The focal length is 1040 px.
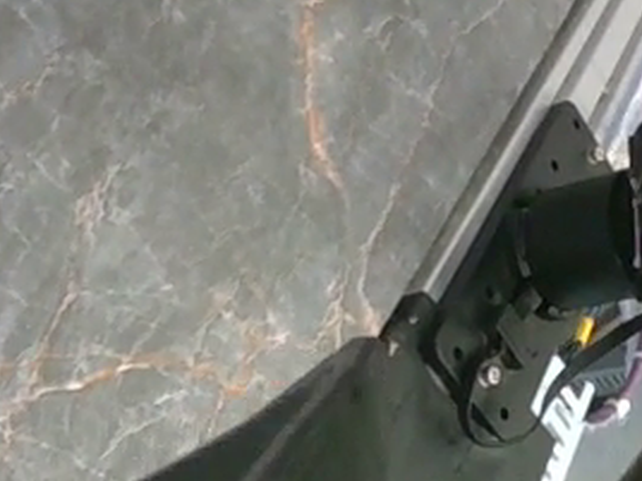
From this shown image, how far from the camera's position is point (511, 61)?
554 millimetres

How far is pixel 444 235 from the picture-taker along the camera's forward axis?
48.3cm

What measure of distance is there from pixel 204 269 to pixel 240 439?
27.9 cm

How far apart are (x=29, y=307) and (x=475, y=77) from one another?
26.8 centimetres

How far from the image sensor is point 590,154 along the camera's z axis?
0.57 m

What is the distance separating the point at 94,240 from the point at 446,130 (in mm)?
198

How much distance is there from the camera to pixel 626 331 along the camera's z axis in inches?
20.51

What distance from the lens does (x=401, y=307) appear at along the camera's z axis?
0.46 meters

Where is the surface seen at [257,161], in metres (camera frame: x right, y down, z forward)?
(-0.022, -0.030, 0.413)

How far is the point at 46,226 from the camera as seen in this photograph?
1.146 feet

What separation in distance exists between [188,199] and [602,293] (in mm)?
198

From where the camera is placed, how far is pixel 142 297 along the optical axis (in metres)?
0.37

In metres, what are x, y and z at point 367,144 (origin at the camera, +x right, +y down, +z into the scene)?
(0.022, -0.042, 0.459)

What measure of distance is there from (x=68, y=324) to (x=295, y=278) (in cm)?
9.6

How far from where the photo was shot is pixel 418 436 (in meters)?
0.44

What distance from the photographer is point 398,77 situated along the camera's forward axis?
0.48m

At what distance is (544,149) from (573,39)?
10.2 centimetres

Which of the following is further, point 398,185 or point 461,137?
point 461,137

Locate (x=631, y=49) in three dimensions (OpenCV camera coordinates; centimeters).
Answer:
(20.2, -12.6, 65.4)
